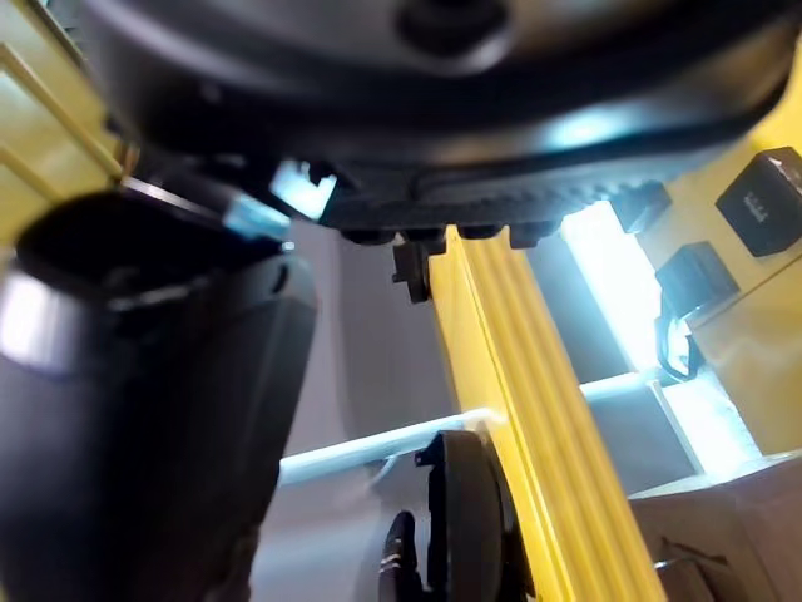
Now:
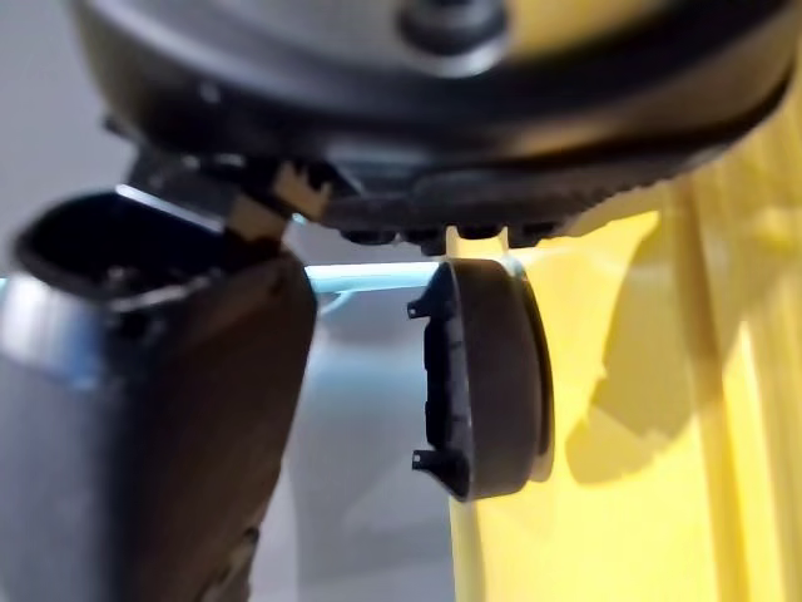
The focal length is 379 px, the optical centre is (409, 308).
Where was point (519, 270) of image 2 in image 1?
[463, 420]
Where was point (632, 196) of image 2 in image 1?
[476, 387]
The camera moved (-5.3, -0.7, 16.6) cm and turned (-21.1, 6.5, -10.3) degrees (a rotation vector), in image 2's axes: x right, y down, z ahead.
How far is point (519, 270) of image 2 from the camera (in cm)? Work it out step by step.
Same point in image 1: (463, 420)
Lens distortion: small
Corrected for the turn = (463, 420) rotated by (21.1, -6.5, 10.3) degrees = (411, 281)
Disparity in x = 411 - 519 = -108 px
Pixels from centre = 411 - 409 = 2 px
Depth = (focal length * move right - pixels from centre * move ahead) / disparity = (379 * (-5.3) - 2 * 16.6) / (-108) = (-2008.7 - 33.2) / (-108) = -2041.9 / (-108) = 18.9 cm
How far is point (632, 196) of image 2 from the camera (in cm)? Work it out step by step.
Same point in image 1: (476, 387)
Lens distortion: small
Corrected for the turn = (476, 387) rotated by (21.1, -6.5, 10.3) degrees = (429, 253)
Disparity in x = 429 - 632 = -203 px
Pixels from centre = 429 - 409 = 20 px
Depth = (focal length * move right - pixels from centre * move ahead) / disparity = (379 * (-5.3) - 20 * 16.6) / (-203) = (-2008.7 - 332) / (-203) = -2340.7 / (-203) = 11.5 cm
